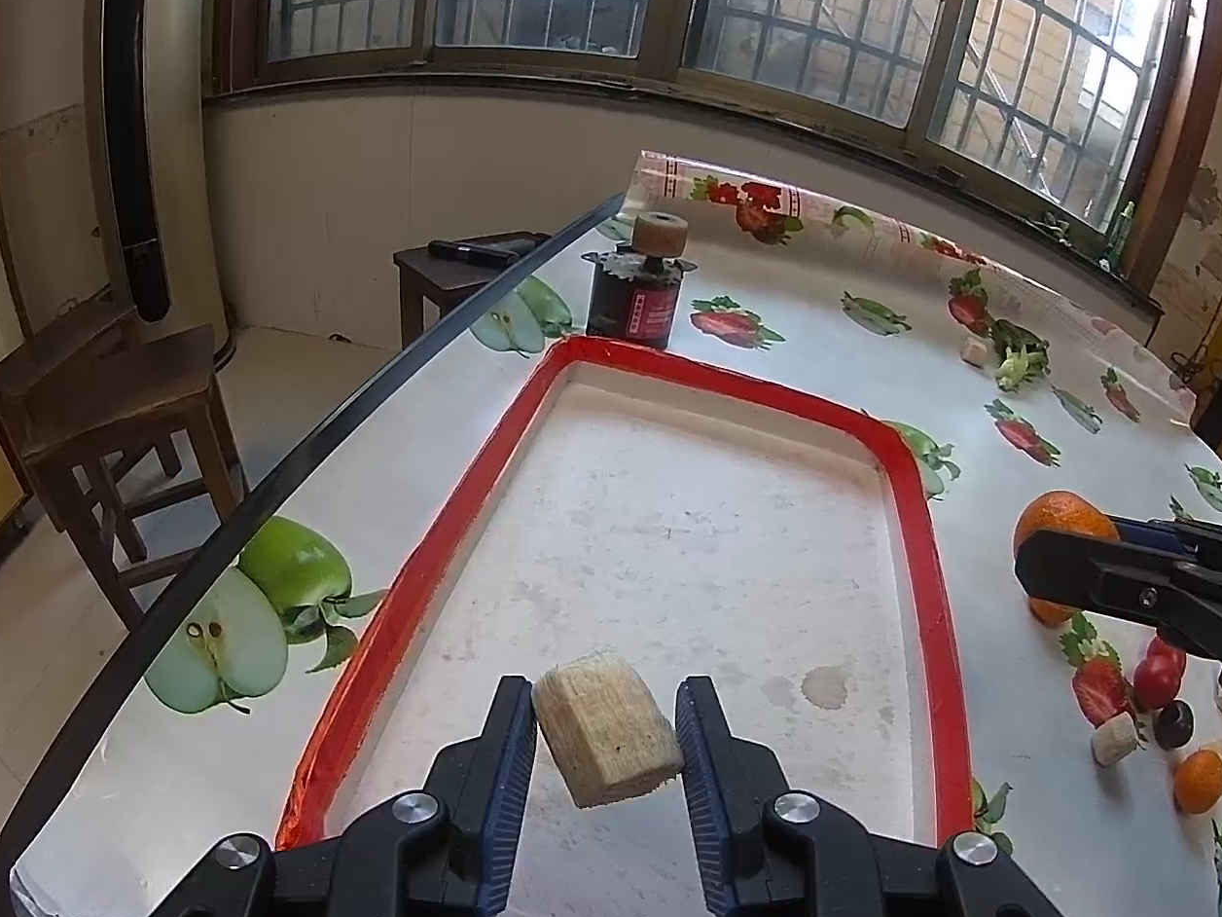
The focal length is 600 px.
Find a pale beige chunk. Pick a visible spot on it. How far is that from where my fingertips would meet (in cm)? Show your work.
Where the fingertips would meet: pixel (601, 695), depth ≈ 13.1 cm
Pale beige chunk: pixel (609, 733), depth ≈ 10.6 cm
Ahead = object depth - fingertip depth = 10.6 - 13.1 = -2.5 cm
Right of the fingertips ≈ 0.1 cm
Down from the fingertips ≈ 0.1 cm
Distance = √(ahead² + right² + down²) = √((-2.5)² + 0.1² + 0.1²) = 2.5 cm
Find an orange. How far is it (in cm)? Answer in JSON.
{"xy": [1058, 509], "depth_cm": 12.9}
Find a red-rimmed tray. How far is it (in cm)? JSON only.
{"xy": [625, 452], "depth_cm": 30.4}
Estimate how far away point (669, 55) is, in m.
1.078
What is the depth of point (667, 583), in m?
0.247
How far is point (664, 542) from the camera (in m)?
0.263
